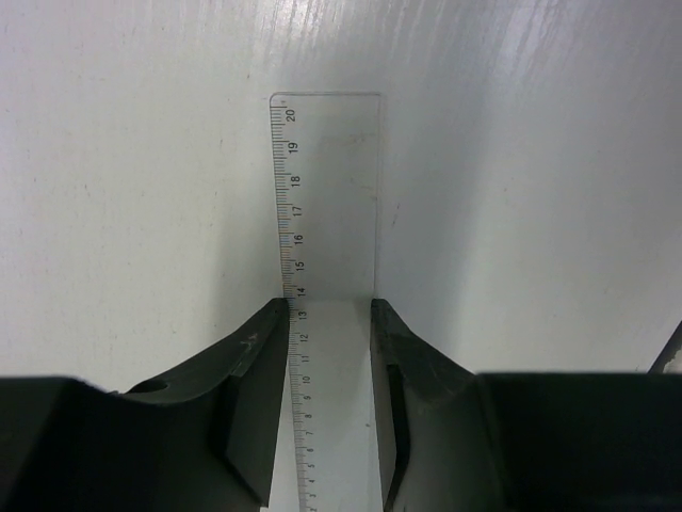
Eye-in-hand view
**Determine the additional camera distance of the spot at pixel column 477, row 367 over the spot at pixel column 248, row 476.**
By about 3.7 in.

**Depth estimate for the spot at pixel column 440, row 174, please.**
The depth is 5.1 in.

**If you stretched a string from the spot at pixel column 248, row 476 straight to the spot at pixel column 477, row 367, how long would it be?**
That's roughly 4.6 in.

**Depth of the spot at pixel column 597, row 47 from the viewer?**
Roughly 4.6 in.

